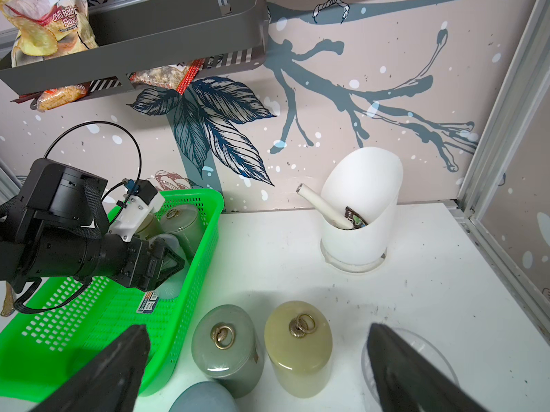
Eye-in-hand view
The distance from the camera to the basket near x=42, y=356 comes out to 32.7 cm.
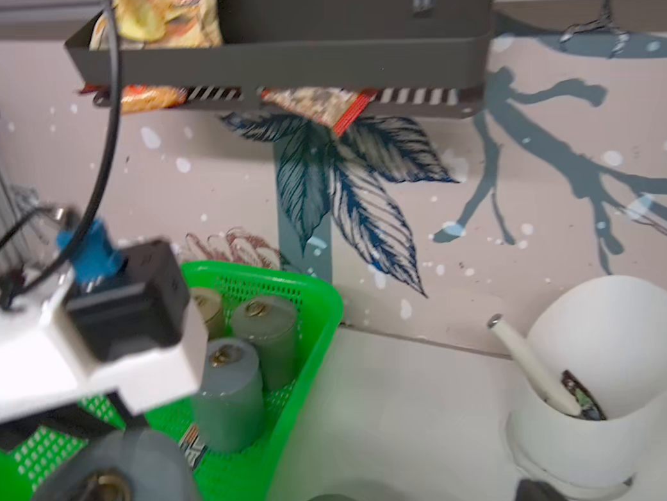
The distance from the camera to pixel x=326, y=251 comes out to 65.2 cm.
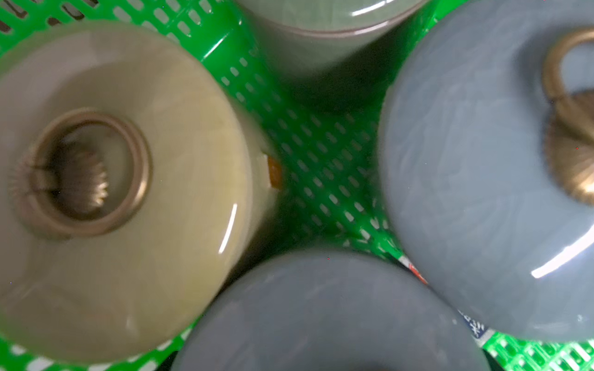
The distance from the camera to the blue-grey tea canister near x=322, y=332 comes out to 6.5 cm.
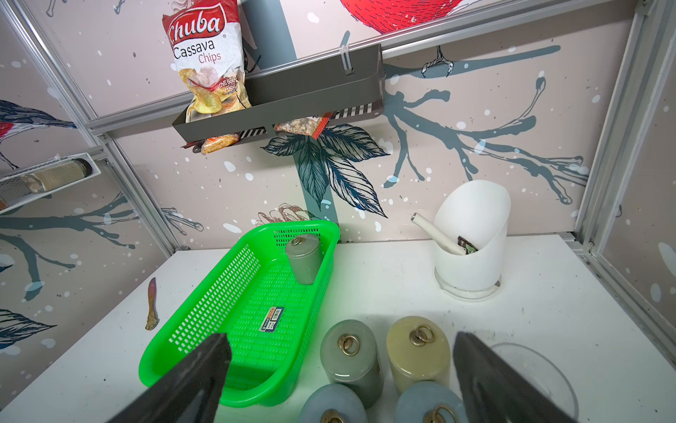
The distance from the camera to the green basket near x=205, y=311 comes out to 47.3 cm.
